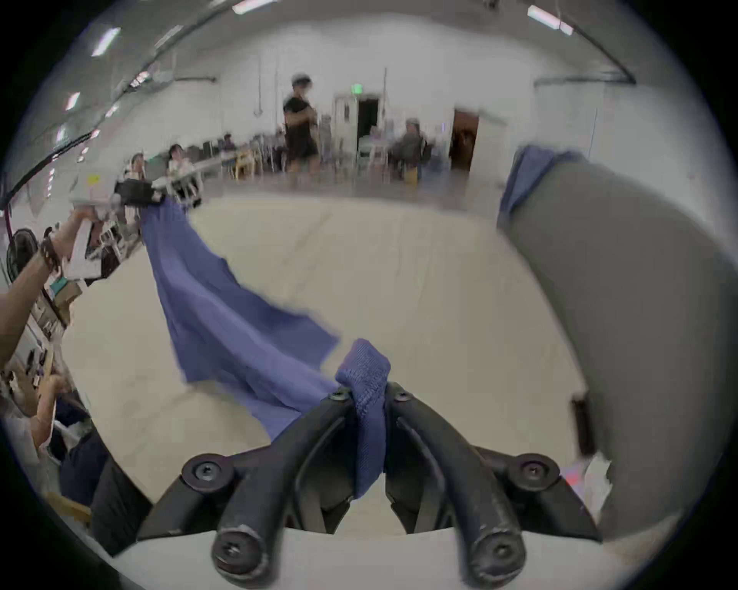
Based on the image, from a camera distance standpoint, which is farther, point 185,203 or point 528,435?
point 185,203

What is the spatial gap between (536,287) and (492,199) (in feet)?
14.317

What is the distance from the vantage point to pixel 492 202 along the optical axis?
3.741 meters

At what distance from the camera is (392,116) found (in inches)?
193.57

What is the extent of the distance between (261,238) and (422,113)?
6596 millimetres

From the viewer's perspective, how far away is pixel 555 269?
0.558 meters

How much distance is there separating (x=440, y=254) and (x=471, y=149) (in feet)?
21.880

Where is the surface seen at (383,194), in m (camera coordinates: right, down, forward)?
(0.231, -1.554, 3.142)

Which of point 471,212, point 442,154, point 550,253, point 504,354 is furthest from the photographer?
point 442,154

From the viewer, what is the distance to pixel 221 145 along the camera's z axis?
11.605 ft

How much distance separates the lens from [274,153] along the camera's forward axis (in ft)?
13.005

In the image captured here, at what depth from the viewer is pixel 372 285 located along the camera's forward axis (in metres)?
0.613

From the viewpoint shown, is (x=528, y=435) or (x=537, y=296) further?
(x=537, y=296)

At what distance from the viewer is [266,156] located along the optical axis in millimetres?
4084

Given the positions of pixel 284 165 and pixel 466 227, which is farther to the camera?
pixel 284 165

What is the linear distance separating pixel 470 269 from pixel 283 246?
0.681 meters

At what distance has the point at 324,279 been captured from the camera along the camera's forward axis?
62.1 cm

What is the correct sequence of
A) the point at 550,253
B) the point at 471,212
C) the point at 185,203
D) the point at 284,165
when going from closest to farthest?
the point at 550,253
the point at 185,203
the point at 471,212
the point at 284,165

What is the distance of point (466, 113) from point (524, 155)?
20.545ft

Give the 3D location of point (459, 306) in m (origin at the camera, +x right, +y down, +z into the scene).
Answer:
(0.250, 0.031, 0.572)

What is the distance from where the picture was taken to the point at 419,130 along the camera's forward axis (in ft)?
10.832

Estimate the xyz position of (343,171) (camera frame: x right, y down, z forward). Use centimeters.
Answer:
(-48.3, -232.9, 366.3)

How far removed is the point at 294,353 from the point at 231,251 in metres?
0.553
